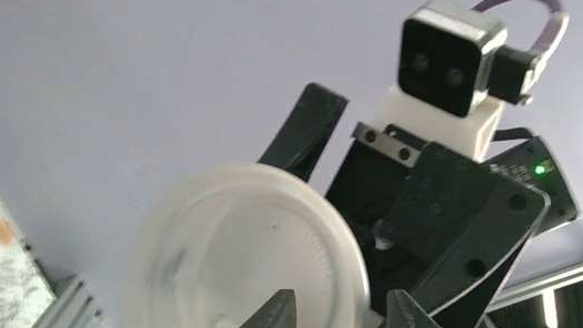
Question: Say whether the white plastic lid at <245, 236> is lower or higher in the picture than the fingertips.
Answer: In the picture, the white plastic lid at <245, 236> appears higher than the fingertips.

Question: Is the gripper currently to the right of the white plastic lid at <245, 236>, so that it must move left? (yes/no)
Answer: Yes.

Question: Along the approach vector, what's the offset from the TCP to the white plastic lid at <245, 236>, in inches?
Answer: Counting only the direction the gripper points, the white plastic lid at <245, 236> is ahead of the jaw tips by 0.9 inches.

